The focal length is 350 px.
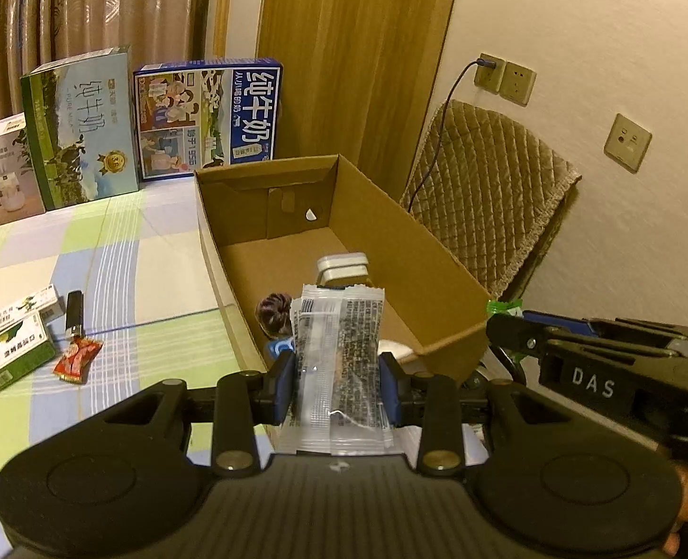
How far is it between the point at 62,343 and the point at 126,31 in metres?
1.30

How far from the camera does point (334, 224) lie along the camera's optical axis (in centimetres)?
55.8

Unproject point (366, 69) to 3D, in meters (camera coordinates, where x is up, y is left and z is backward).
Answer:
(0.507, -0.055, -0.754)

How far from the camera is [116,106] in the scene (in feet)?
1.49

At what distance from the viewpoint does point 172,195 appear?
0.59 m

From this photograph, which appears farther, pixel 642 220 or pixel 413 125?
pixel 413 125

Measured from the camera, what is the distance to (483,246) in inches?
30.12

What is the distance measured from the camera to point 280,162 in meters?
0.45

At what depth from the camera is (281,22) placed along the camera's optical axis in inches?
23.13

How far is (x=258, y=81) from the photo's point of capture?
0.57m

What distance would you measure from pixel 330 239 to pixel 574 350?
466 mm

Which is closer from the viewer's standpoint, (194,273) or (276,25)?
(194,273)

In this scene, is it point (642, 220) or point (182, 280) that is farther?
point (642, 220)

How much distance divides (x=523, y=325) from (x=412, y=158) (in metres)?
0.95

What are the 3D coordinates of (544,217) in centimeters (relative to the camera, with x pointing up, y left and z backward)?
(12.2, -39.7, -61.7)

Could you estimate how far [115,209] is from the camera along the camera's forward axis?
0.53 meters

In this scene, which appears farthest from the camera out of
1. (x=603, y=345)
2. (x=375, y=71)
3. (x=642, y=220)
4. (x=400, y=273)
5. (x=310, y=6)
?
(x=375, y=71)

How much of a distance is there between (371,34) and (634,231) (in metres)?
0.72

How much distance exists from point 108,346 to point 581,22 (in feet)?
3.18

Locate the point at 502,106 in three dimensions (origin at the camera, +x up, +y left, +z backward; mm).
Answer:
(407, -375, -708)

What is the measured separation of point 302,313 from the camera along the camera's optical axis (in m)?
0.16

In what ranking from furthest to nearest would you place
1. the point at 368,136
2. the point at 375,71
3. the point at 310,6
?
the point at 368,136
the point at 375,71
the point at 310,6

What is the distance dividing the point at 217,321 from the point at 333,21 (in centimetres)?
67.0
